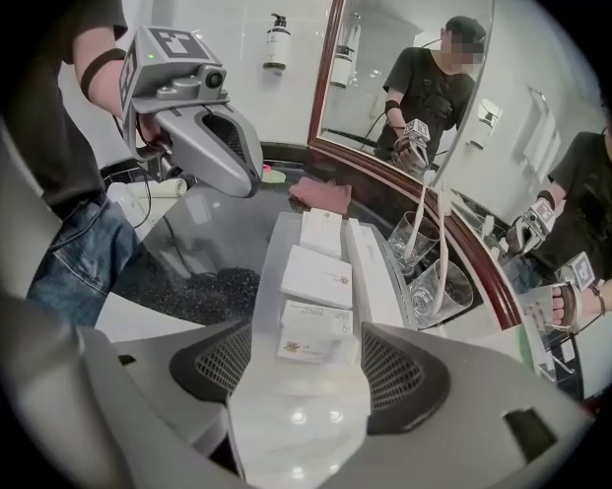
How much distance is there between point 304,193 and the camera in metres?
0.369

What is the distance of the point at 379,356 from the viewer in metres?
0.061

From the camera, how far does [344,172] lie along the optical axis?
40.4cm

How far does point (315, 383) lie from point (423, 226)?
30.4 cm

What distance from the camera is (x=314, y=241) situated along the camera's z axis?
0.642 feet

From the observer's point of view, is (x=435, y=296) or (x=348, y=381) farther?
(x=435, y=296)

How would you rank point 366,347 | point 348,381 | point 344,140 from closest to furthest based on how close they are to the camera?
point 366,347
point 348,381
point 344,140

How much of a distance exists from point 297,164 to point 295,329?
53.2cm

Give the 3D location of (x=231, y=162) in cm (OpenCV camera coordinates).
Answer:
(-5.7, -6.3, 9.9)

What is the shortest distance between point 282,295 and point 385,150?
0.380 m

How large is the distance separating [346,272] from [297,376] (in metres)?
0.130

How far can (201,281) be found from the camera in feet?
0.656

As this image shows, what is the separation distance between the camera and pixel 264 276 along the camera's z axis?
0.169m

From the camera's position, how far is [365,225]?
0.286 m

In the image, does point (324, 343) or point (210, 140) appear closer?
point (210, 140)

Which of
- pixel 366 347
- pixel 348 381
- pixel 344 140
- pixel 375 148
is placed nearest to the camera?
pixel 366 347

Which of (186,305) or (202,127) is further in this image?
(186,305)

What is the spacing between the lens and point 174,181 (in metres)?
0.483

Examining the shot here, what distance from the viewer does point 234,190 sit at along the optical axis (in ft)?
0.352

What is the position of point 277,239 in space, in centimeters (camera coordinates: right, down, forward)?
(-4.1, -0.8, 21.1)

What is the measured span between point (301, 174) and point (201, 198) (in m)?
0.330

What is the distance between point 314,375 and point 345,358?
3.5cm

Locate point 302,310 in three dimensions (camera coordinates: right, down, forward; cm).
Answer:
(-0.4, 7.2, 15.5)
